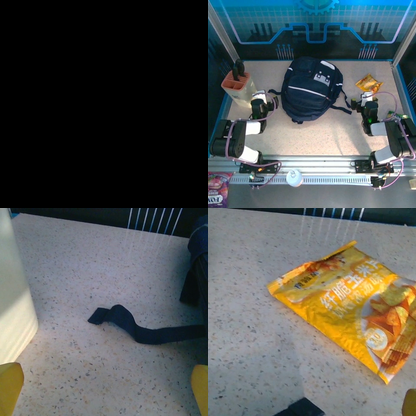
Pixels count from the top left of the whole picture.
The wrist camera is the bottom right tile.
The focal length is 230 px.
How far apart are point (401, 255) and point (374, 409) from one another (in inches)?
10.62

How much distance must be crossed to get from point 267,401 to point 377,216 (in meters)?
0.432

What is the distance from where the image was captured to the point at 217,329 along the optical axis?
0.685 feet

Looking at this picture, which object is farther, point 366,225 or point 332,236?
point 366,225

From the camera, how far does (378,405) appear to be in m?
0.188

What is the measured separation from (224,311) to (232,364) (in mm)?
64

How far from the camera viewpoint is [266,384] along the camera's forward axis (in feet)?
0.591

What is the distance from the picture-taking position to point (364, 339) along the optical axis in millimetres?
208

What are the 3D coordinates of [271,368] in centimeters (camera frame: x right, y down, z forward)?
(-3.4, 4.7, 19.2)

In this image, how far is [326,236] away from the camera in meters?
0.383

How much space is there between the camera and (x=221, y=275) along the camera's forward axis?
26.6 cm

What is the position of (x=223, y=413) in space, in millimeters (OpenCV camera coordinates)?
(-63, 73, 158)

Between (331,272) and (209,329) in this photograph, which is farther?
(331,272)

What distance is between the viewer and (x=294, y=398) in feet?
0.582

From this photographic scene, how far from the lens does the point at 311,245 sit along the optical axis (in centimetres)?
35.4

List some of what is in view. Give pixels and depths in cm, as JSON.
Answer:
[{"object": "crinkly yellow snack bag", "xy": [360, 314], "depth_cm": 22.3}]

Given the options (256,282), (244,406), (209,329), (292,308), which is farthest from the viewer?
(256,282)

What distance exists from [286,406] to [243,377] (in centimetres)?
4.1
